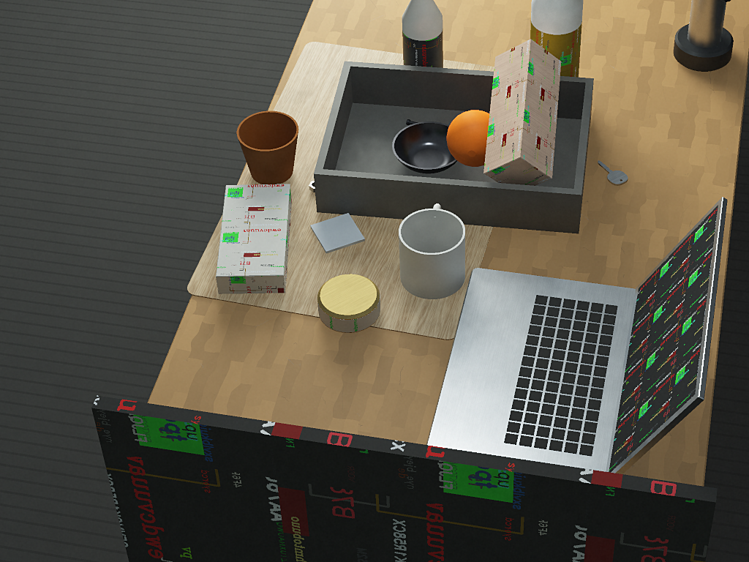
- The laptop at (581, 360) is how far from the camera? [cm] No need to be exact. Leave out the unit.
= 219
- What is the distance between the camera and the box at (254, 239)? [cm] No need to be exact. Leave out the unit.
= 234
- does the spot at pixel (421, 236) exceed 560cm in distance from the camera
Answer yes or no.
= No.
- So how far away from us is the mug at (432, 267) in this picture? [cm] No need to be exact. Leave out the unit.
= 225
- What distance separates the box at (254, 239) from the laptop at (581, 360)? [cm] No need to be exact. Leave out the unit.
= 49
- Find out if the spot at pixel (36, 512) is farther than 130cm from the camera
Answer yes or no.
= Yes.
- Estimate the distance that separates the mug at (432, 267) and the spot at pixel (421, 236). [cm] No need to be exact. Leave out the unit.
= 9
